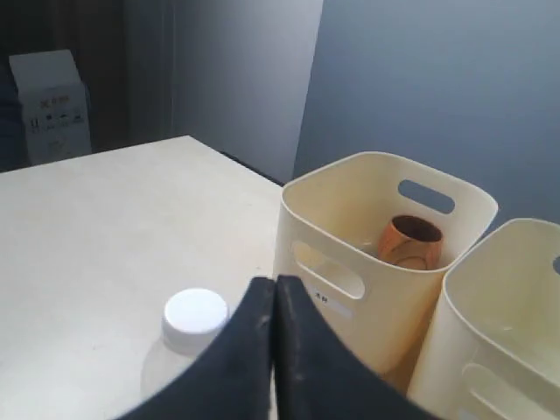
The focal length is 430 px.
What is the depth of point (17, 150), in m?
1.350
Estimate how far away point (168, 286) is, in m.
0.491
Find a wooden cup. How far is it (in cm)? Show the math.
Pixel: (411, 242)
Opposite edges: (382, 235), (441, 250)
Size in the image = sqrt((441 - 382)^2 + (250 - 235)^2) = 61 px
Real size ≈ 7.0 cm
Depth = focal length * real size / size in the image = 430 * 7.0 / 61 = 49.3 cm
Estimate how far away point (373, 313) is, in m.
0.378
